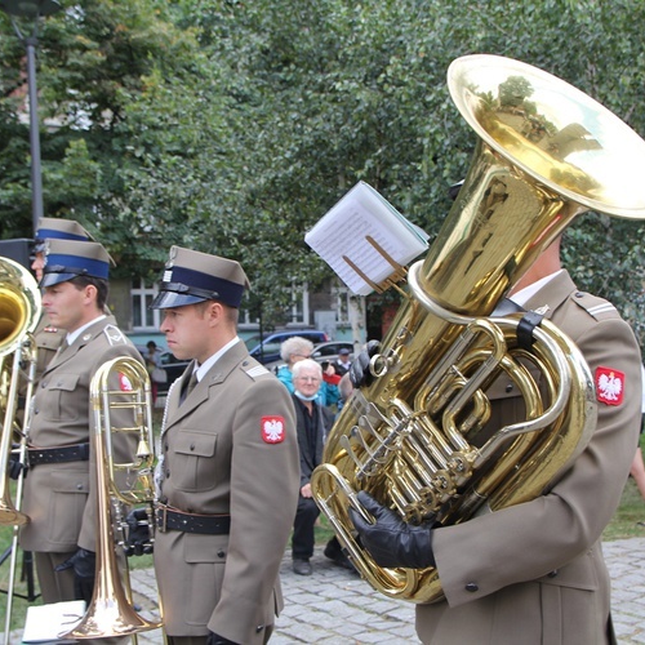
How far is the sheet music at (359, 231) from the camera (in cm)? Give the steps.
Endpoints: (331, 207), (401, 278)
Real size ≈ 25.7 cm
Size in the image = √((401 - 331)² + (278 - 207)²) = 100 px
Focal length ≈ 900 px
Distance from the camera = focal length × real size / size in the image = 900 × 25.7 / 100 = 231.3 cm
